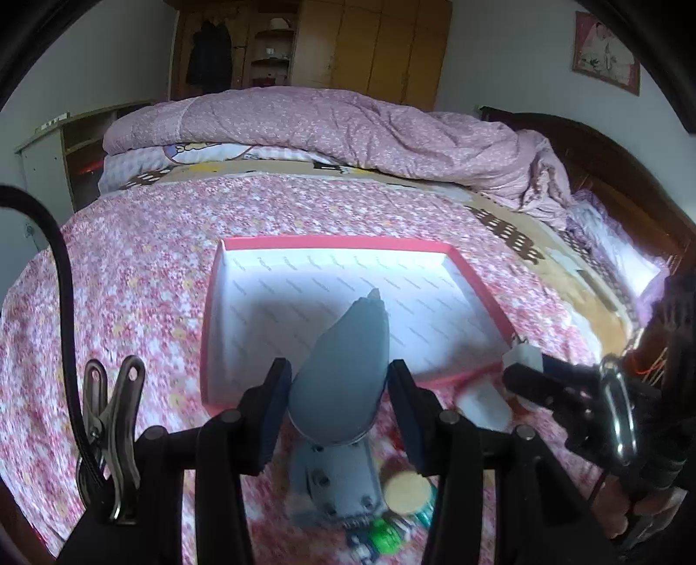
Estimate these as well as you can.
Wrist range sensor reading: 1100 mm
What's the z-distance of the point at x=333, y=483 from the camera (millimeters)? Digits only.
=> 139
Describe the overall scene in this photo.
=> A gripper is held over a bed covered with a pink floral sheet, with a shallow pink-rimmed box and several small objects on it. A bunched-up quilt lies across the far part of the bed. Behind it are tall wooden cupboards, and a framed picture hangs on the wall to the right.
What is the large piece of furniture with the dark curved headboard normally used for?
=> Sleeping on
What's the z-distance of the surface at x=373, y=273 from the camera (millimeters)? Digits only.
=> 295
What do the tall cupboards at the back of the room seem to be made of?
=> They seem to be made of wood.
How much distance separates the camera from the point at x=483, y=402 (millimeters)? Digits only.
=> 184
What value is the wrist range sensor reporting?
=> 1100 mm
